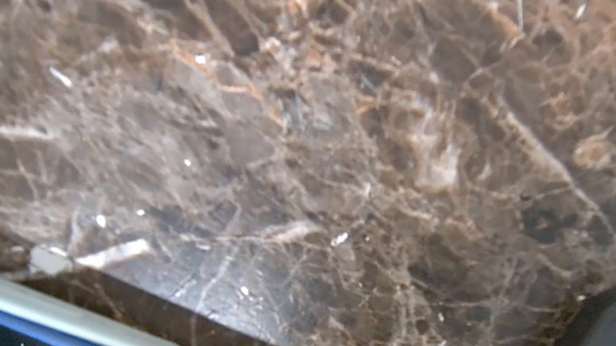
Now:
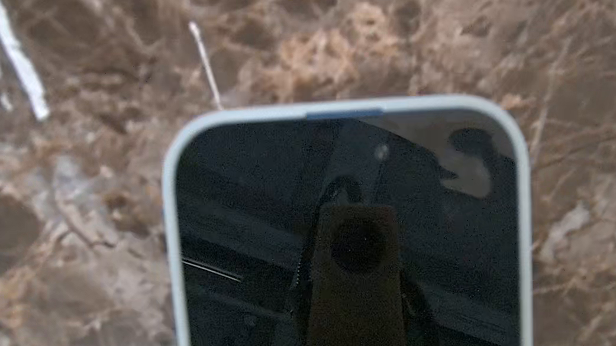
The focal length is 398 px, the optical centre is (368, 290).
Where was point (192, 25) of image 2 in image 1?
out of view
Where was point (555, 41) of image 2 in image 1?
out of view
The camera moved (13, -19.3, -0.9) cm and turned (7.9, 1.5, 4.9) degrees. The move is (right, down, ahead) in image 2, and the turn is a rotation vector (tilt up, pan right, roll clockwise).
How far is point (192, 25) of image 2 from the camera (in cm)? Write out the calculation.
In image 1: out of view, so can't triangulate
Depth by eye ≈ 8.7 cm
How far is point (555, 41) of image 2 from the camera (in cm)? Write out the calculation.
In image 1: out of view, so can't triangulate
Depth by eye ≈ 9.3 cm
